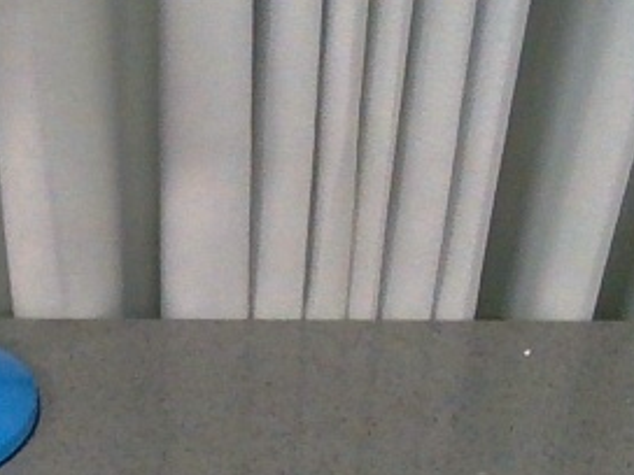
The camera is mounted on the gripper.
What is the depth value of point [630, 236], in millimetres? About 671 mm.
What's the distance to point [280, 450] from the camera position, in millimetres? About 508 mm.
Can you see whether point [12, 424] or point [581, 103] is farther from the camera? Point [581, 103].
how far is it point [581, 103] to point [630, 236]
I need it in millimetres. About 122 mm.
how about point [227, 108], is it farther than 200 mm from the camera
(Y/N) Y.
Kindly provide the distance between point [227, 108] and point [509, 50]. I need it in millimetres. About 163 mm.
